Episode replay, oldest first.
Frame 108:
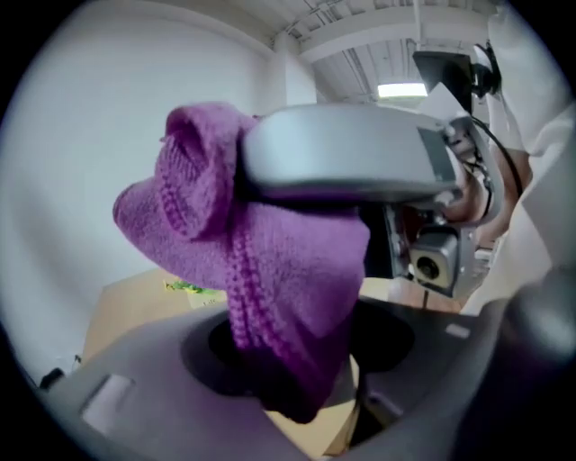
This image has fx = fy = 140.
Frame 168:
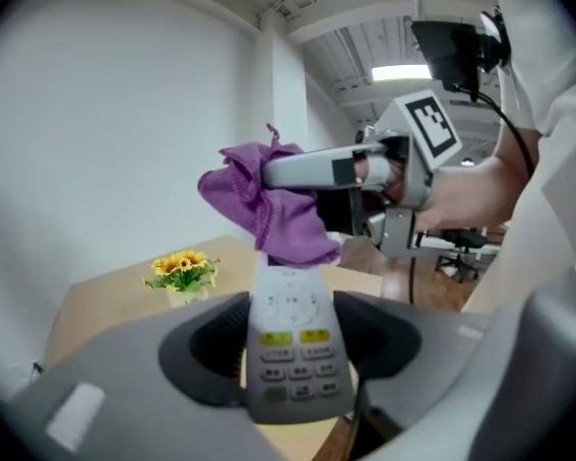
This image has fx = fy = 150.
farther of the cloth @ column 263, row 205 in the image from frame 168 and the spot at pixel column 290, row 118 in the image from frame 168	The spot at pixel column 290, row 118 in the image from frame 168.
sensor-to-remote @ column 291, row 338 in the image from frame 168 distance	8.6cm.
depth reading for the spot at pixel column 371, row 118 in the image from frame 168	312.2cm.
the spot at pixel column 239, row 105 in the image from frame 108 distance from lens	78.2cm.
